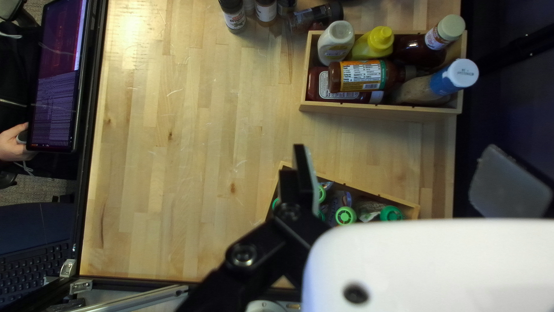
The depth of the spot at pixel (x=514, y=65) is 70.7 cm.
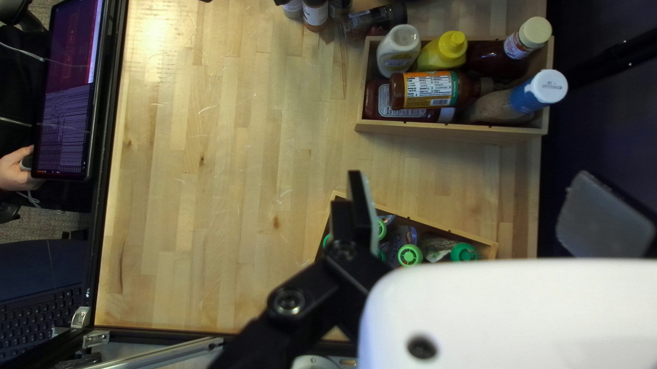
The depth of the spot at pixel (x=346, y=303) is 11.5 cm.
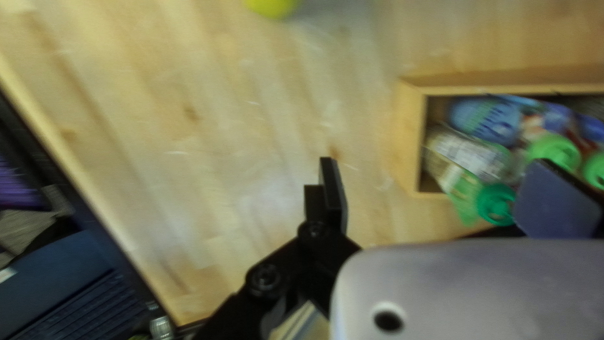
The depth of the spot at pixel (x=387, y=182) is 43.7 cm.
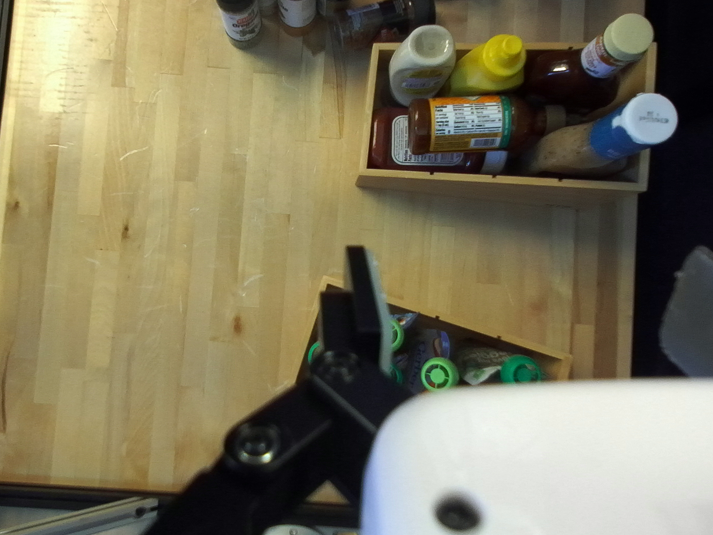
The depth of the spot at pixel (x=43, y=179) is 61.3 cm.
